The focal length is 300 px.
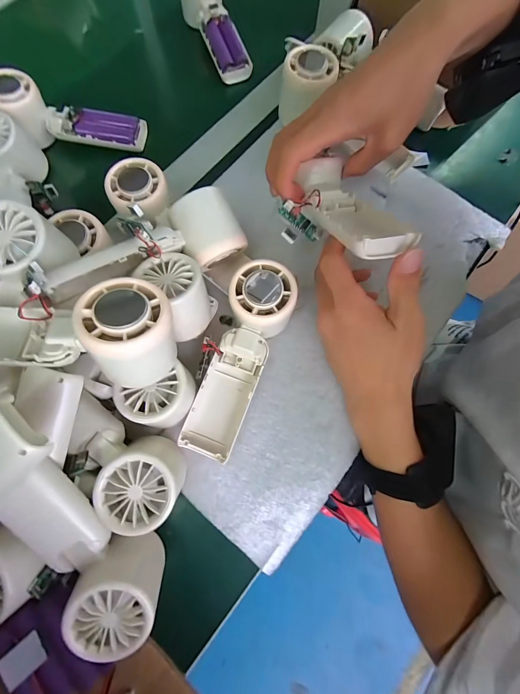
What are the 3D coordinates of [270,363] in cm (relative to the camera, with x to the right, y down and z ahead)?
(0.9, 1.5, 27.7)

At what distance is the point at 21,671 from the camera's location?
19.7cm

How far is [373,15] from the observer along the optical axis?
340 mm

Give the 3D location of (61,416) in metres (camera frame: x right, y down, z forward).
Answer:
(-0.126, 0.044, 0.182)

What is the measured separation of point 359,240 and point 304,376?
132mm

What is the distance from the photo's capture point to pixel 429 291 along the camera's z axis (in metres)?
0.297

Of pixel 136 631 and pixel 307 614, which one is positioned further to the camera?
pixel 307 614

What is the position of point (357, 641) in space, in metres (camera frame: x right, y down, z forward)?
(0.264, 0.810, 0.841)

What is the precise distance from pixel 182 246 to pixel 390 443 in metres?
0.228

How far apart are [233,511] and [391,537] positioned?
0.155m

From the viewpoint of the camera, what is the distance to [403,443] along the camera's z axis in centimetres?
22.9

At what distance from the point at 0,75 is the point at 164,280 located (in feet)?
1.069

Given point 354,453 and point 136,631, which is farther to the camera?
point 354,453

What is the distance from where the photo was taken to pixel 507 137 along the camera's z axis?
1.155 ft

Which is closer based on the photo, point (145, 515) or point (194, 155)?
point (145, 515)

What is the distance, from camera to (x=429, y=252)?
31.1 cm

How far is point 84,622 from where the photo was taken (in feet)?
0.584

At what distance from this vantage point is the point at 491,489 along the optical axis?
24.4cm

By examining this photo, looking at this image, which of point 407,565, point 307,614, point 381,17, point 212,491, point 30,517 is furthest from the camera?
point 307,614

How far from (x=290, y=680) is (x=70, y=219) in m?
1.158

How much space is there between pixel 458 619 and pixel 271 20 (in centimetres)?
103.1

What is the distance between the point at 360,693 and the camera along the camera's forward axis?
2.675ft

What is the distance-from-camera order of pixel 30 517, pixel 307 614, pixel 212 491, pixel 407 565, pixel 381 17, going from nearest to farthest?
1. pixel 30 517
2. pixel 212 491
3. pixel 407 565
4. pixel 381 17
5. pixel 307 614
